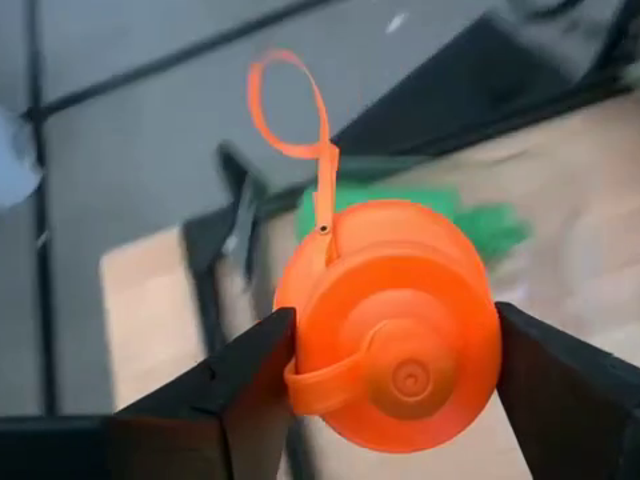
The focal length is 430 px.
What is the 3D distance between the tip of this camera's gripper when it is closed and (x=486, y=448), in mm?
322

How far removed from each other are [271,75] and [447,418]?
5.038ft

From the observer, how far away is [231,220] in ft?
1.44

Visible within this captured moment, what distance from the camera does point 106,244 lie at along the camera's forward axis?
1444 millimetres

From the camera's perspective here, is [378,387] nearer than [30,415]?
Yes

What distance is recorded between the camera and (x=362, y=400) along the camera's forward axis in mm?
87

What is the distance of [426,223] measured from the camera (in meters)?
0.11

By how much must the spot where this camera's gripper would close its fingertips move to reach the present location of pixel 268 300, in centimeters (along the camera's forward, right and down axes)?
(32.3, -6.8, 4.0)

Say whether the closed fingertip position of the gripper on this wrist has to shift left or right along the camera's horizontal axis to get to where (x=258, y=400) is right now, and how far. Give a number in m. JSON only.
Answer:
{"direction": "left", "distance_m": 0.028}

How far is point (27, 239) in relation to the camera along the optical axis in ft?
5.03

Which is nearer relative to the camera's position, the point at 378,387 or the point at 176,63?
the point at 378,387

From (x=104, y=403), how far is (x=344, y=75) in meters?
1.24

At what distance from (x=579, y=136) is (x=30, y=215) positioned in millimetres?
1705

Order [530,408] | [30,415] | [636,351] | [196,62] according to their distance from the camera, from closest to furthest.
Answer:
[530,408] → [636,351] → [30,415] → [196,62]

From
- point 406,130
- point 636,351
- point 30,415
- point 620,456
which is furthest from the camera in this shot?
point 30,415

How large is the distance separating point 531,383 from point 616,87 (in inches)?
17.90

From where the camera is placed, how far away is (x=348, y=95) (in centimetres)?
138.4

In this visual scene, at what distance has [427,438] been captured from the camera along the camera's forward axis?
0.09 meters

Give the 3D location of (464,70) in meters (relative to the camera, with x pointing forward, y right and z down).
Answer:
(0.461, 0.158, -0.186)

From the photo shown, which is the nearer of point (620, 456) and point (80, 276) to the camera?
point (620, 456)

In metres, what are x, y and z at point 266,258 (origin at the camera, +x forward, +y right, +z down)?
(0.450, -0.055, 0.019)

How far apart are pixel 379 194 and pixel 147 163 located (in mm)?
1304

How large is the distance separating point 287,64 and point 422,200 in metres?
1.27

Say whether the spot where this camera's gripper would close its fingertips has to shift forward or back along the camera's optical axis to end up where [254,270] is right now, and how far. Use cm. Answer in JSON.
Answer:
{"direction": "forward", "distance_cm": 32.2}

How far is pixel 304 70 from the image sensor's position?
1455 mm

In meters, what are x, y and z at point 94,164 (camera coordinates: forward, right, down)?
(1.555, -0.784, -0.262)

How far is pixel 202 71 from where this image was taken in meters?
1.56
